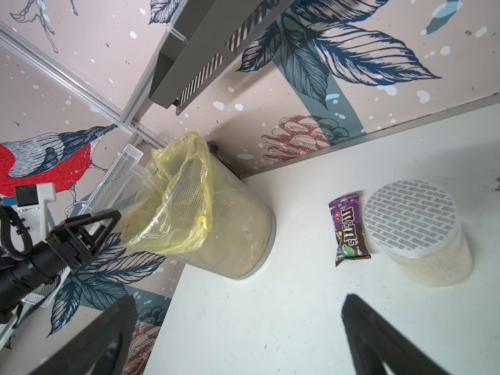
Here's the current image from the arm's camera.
Question: Which side of the gripper, from the camera's view, would an incorrect description put the lid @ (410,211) on, right or left?
Answer: Left.

Question: For the quickest grab of the purple candy packet @ (345,214), should the gripper parked at the left or right edge of the picture be used?
Answer: Right.

Question: Which border of the image, left or right, is nearer to the lid?
Answer: Right.

